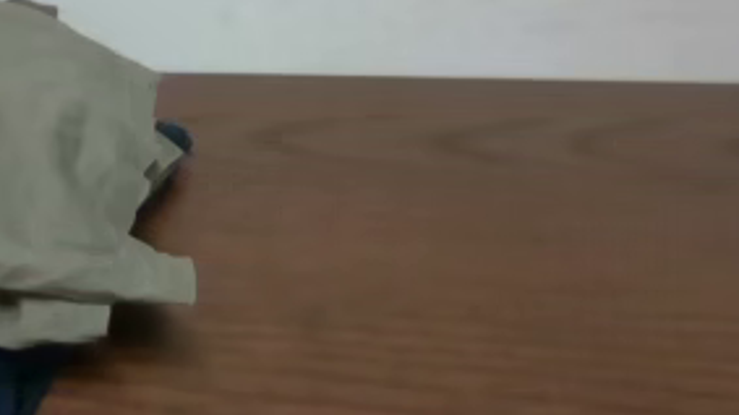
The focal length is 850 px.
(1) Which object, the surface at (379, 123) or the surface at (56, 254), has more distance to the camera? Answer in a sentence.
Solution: From the camera's viewpoint, the farther of the surface at (379, 123) and the surface at (56, 254) is the surface at (379, 123).
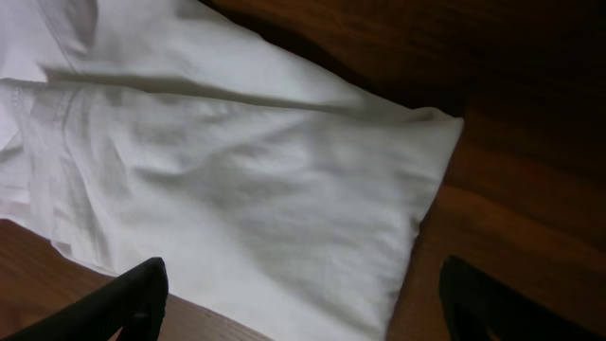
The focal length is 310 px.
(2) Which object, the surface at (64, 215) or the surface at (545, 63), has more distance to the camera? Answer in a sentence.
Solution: From the camera's viewpoint, the farther of the surface at (64, 215) and the surface at (545, 63) is the surface at (64, 215).
